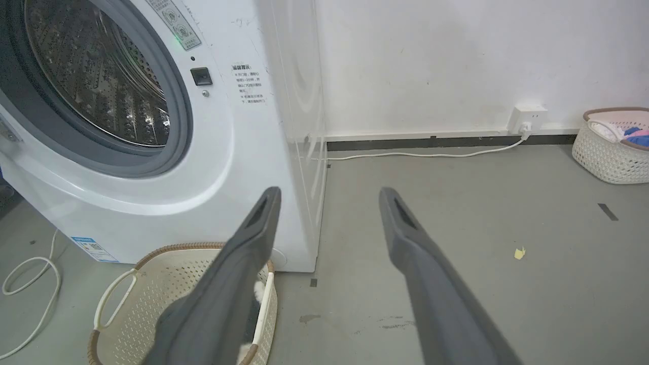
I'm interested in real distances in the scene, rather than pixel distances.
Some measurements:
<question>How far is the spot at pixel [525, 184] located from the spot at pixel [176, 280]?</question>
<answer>The vector from the spot at pixel [525, 184] to the spot at pixel [176, 280] has a length of 40.0 inches.</answer>
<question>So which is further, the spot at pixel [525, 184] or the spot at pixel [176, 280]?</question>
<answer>Out of the spot at pixel [525, 184] and the spot at pixel [176, 280], the one further from the camera is the spot at pixel [525, 184].</answer>
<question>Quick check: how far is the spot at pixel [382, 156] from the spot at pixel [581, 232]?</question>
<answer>The vector from the spot at pixel [382, 156] to the spot at pixel [581, 232] has a length of 23.6 inches.</answer>
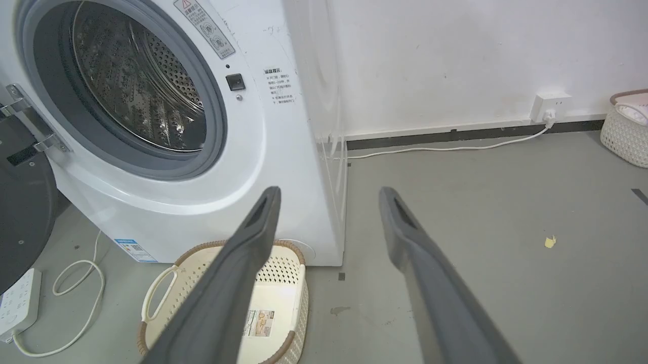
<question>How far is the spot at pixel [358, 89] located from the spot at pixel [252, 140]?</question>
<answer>The vector from the spot at pixel [358, 89] to the spot at pixel [252, 140] has a length of 21.7 inches.</answer>
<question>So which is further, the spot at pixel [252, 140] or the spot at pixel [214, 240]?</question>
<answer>Out of the spot at pixel [252, 140] and the spot at pixel [214, 240], the one further from the camera is the spot at pixel [214, 240].</answer>
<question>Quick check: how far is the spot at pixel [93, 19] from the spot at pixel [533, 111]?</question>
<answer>The vector from the spot at pixel [93, 19] to the spot at pixel [533, 111] has a length of 47.6 inches.</answer>
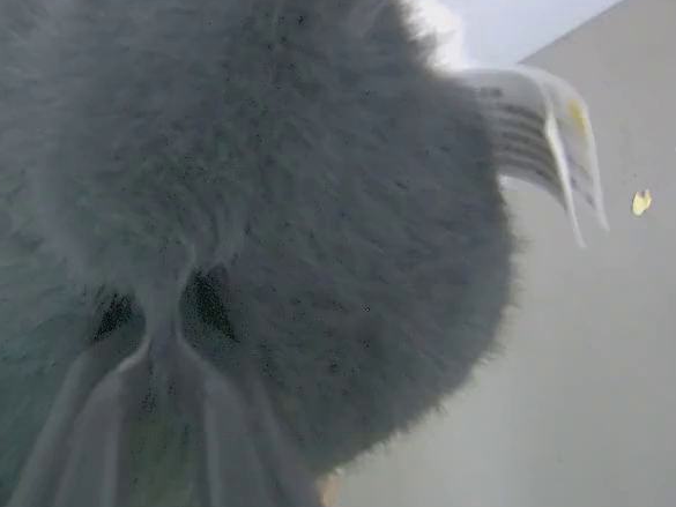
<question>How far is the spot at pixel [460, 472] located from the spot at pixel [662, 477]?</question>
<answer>The vector from the spot at pixel [460, 472] to the spot at pixel [662, 477] has a length of 10.8 inches.</answer>
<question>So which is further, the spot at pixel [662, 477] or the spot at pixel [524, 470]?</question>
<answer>Out of the spot at pixel [662, 477] and the spot at pixel [524, 470], the one further from the camera is the spot at pixel [662, 477].</answer>
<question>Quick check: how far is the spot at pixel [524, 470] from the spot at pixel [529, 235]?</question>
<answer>The vector from the spot at pixel [524, 470] to the spot at pixel [529, 235] has a length of 9.1 inches.</answer>
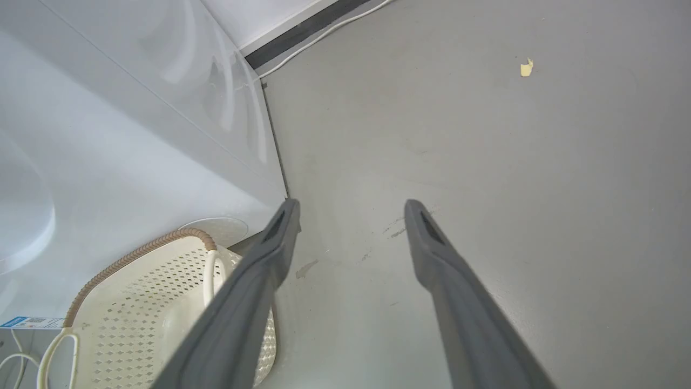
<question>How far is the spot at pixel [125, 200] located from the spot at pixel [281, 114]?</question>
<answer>The vector from the spot at pixel [125, 200] to the spot at pixel [281, 114] has a length of 16.1 inches.</answer>
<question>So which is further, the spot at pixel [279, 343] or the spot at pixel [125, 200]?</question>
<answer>Out of the spot at pixel [279, 343] and the spot at pixel [125, 200], the one further from the camera is the spot at pixel [279, 343].</answer>
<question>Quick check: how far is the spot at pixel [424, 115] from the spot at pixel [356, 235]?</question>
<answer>The vector from the spot at pixel [424, 115] to the spot at pixel [356, 235] has a length of 10.3 inches.</answer>
